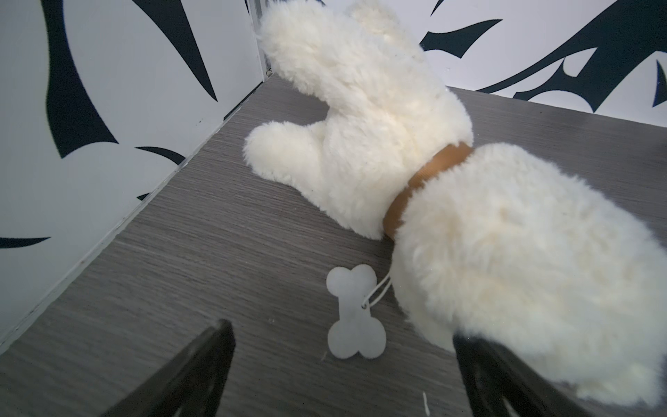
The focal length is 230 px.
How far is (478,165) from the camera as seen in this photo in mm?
101

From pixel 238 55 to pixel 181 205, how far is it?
0.919ft

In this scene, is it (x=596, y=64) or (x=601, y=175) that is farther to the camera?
(x=596, y=64)

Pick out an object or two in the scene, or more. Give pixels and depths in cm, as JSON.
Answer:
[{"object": "white plush dog", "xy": [505, 252], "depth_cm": 7.3}]

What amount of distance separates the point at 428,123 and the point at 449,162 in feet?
0.07

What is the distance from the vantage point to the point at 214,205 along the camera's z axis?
204 millimetres

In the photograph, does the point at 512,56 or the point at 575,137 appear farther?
the point at 512,56

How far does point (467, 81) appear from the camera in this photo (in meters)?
0.37

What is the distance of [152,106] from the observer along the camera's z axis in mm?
268

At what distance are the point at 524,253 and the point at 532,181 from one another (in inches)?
1.32

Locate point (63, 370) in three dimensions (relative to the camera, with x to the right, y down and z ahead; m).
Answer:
(-0.155, 0.089, 0.130)

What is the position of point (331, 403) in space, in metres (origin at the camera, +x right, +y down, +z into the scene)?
(-0.005, 0.103, 0.126)

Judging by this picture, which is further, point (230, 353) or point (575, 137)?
point (575, 137)

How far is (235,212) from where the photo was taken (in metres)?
0.20

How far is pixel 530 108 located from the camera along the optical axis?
0.34 m

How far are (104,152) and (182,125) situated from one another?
0.09 metres

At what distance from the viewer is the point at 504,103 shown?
0.35 meters

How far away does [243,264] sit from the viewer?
171 millimetres
